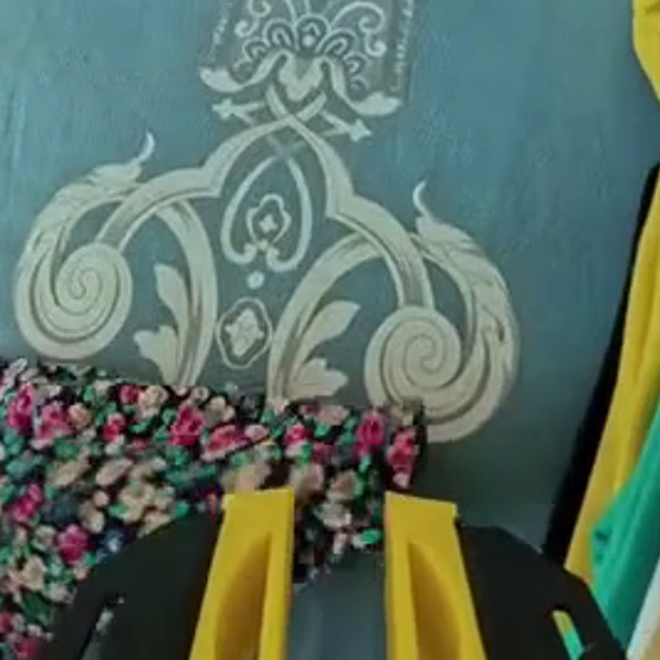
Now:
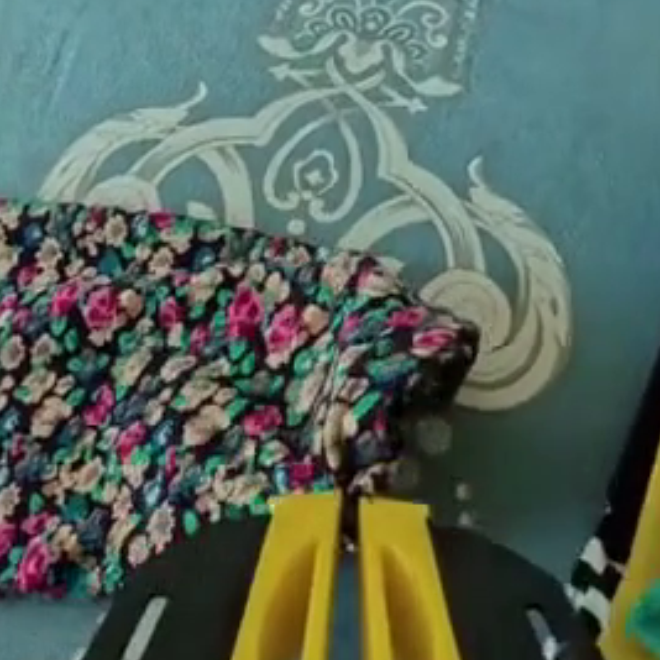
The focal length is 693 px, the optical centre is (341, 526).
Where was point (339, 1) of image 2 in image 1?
[275, 14]
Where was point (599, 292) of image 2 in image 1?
[543, 313]
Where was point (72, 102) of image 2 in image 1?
[30, 170]
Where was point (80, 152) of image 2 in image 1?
[47, 223]
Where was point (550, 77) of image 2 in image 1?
[494, 74]
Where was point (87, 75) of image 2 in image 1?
[39, 137]
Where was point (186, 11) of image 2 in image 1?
[124, 50]
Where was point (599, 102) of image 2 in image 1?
[546, 95]
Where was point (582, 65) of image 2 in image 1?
[528, 54]
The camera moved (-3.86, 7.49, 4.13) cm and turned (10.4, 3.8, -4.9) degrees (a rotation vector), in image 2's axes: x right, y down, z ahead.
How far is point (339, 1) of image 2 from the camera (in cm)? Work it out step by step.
In image 1: (275, 14)
Lens distortion: too large to triangulate
Estimated depth ~ 33.4 cm
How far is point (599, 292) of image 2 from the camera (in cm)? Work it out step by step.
In image 1: (543, 313)
Lens distortion: too large to triangulate
Estimated depth ~ 31.3 cm
